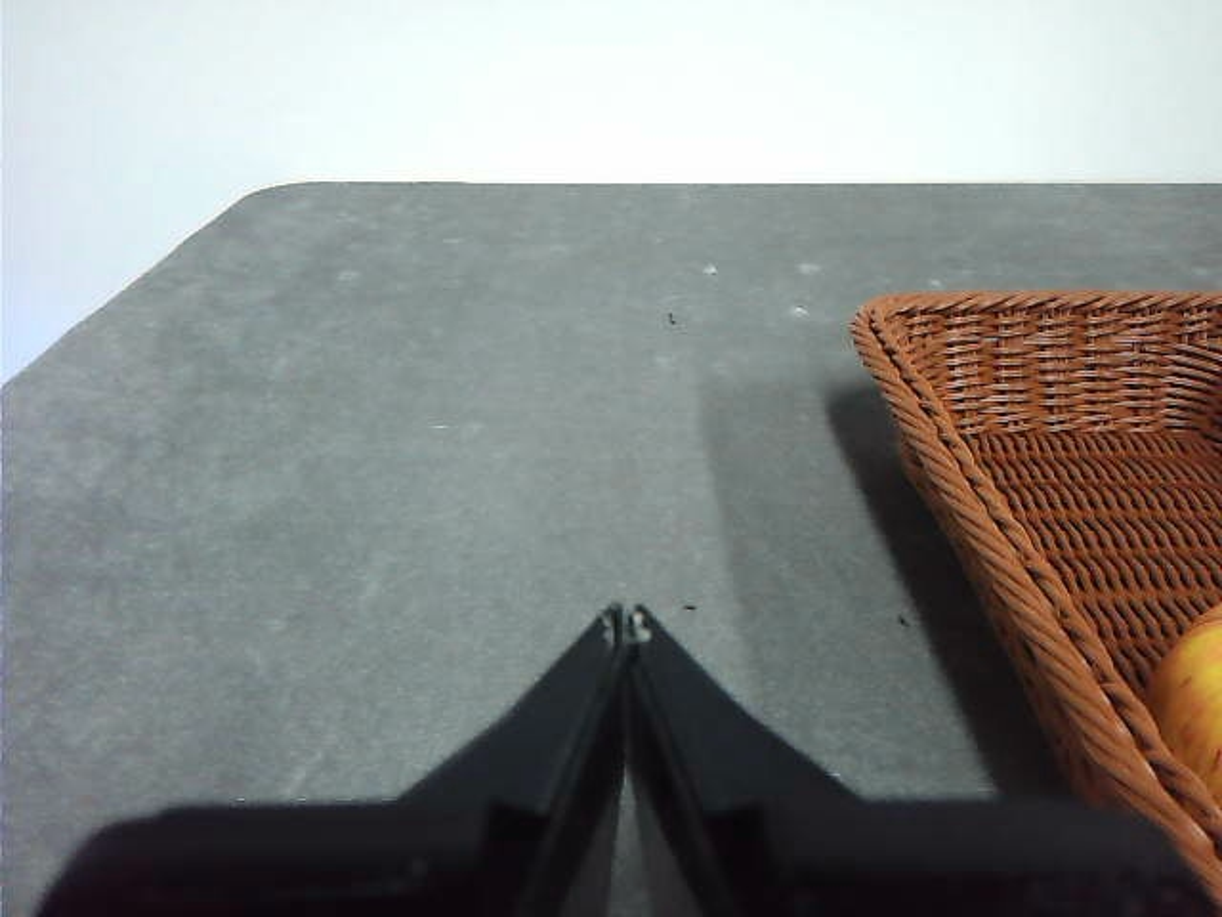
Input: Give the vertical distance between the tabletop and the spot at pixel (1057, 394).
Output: About 2.5 centimetres.
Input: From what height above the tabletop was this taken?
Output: About 21.2 centimetres.
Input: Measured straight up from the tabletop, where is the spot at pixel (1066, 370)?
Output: About 3.5 centimetres.
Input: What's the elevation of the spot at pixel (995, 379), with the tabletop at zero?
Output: About 3.1 centimetres.
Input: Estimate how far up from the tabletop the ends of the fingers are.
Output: About 11.6 centimetres.
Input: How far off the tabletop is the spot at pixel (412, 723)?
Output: About 0.0 centimetres.
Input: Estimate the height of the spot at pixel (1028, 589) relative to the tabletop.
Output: About 6.4 centimetres.
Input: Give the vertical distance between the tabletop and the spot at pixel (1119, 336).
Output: About 4.8 centimetres.
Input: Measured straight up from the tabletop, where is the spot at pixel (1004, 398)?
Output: About 2.3 centimetres.
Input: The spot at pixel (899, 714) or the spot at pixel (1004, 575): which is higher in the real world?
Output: The spot at pixel (1004, 575).
